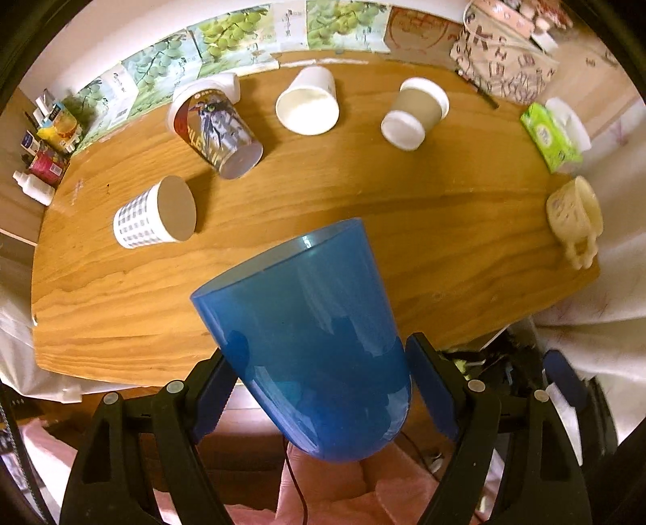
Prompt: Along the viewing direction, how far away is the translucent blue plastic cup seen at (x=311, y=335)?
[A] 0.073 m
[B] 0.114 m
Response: A

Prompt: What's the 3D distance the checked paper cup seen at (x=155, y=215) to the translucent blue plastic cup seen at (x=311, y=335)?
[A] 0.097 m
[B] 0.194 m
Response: B

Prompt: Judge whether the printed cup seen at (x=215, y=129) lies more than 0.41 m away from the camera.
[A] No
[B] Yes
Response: A

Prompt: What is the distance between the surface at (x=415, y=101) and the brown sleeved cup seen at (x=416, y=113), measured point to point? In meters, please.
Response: 0.018 m.

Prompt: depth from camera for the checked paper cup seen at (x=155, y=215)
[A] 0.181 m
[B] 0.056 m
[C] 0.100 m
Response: A

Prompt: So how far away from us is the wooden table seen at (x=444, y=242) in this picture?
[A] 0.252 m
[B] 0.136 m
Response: A

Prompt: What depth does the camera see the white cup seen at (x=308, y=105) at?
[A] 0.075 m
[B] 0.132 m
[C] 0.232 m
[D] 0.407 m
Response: C

